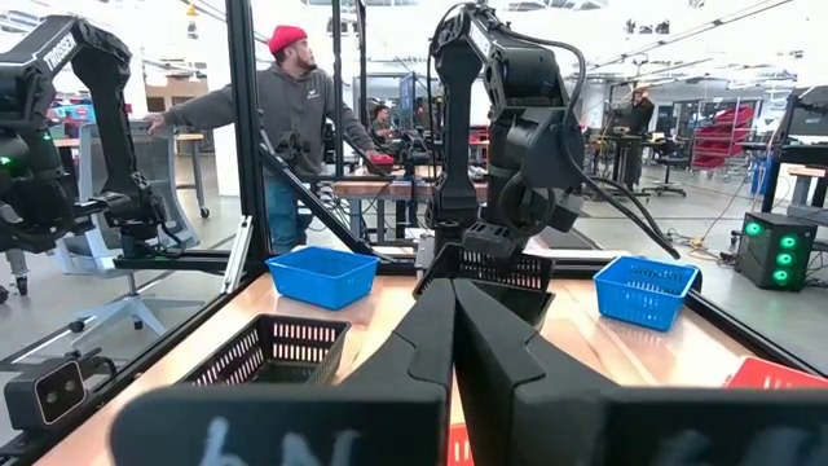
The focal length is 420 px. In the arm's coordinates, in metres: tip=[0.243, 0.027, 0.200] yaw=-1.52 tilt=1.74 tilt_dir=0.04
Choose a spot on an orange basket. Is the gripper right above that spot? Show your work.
Orange basket: at (760, 374)
Where the gripper would land: below the picture
Gap right in the picture ~ 0.302 m
Gap up in the picture ~ 0.239 m
Picture right, in the arm's axes = (cos(yaw), sin(yaw)) = (cos(-1.52), sin(-1.52)) = (0.051, -0.999)
Picture up, in the arm's axes = (-sin(yaw), cos(yaw)) = (0.999, 0.051)
Move = gap right * picture right + gap up * picture up = 0.302 * (0.051, -0.999) + 0.239 * (0.999, 0.051) = (0.254, -0.290) m
Target = tip + move = (0.243, 0.027) + (0.254, -0.290) = (0.497, -0.263) m
Distance to move = sqrt(0.254**2 + (-0.290)**2) = 0.386 m
Lined up (within 0.02 m)? 0.386 >= 0.02, so no
